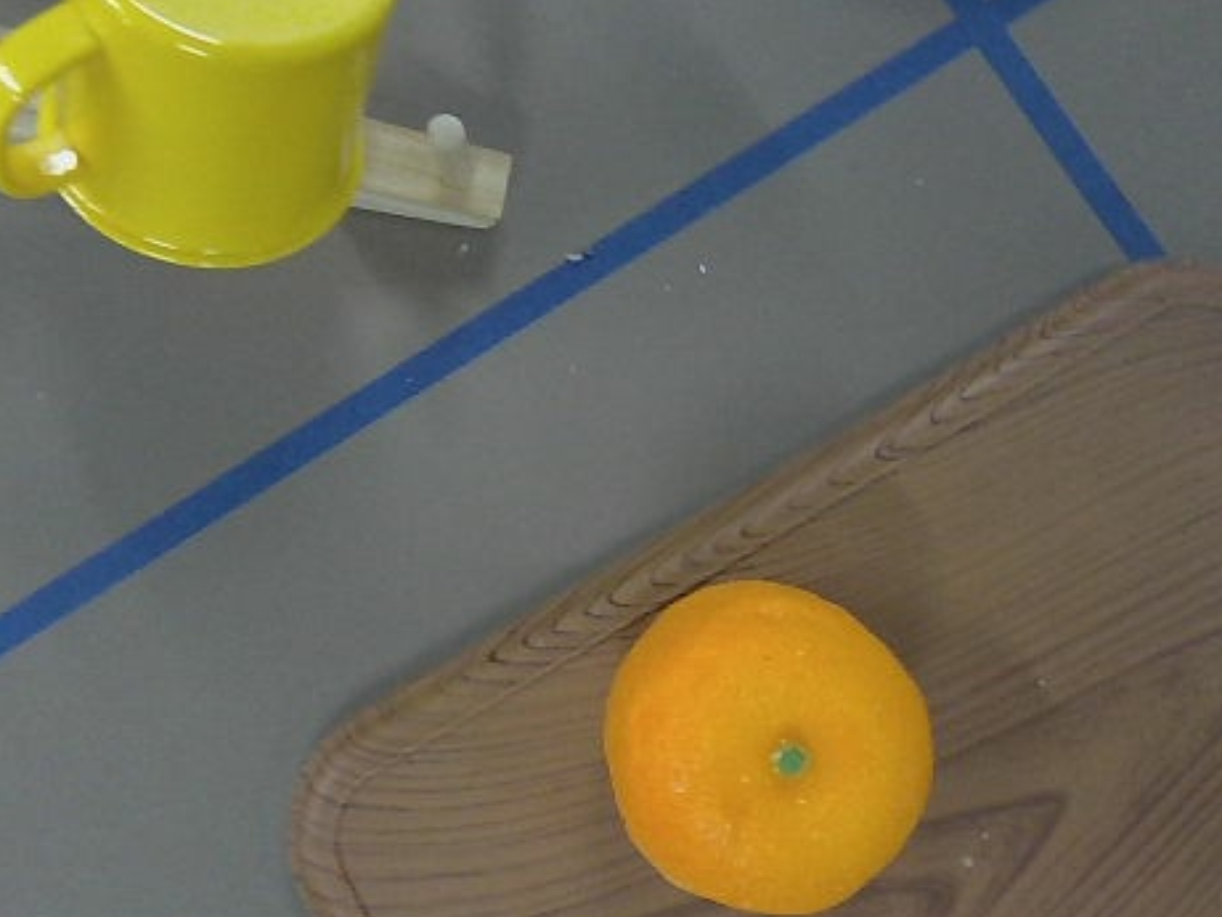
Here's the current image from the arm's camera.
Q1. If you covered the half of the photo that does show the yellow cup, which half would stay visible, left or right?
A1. Right.

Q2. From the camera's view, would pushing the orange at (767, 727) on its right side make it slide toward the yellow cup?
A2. Yes.

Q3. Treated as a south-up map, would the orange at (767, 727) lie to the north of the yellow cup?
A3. Yes.

